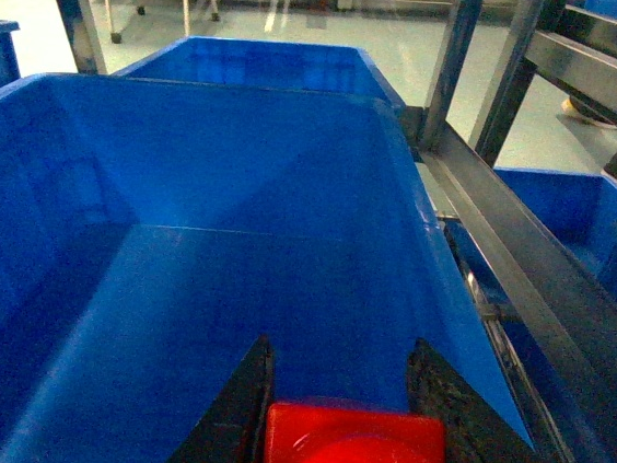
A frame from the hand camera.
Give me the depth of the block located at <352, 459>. 6.5cm from the camera.
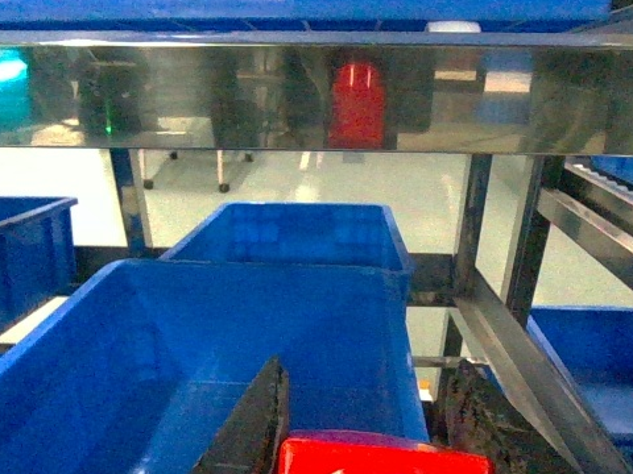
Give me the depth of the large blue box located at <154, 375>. 65.5cm from the camera.
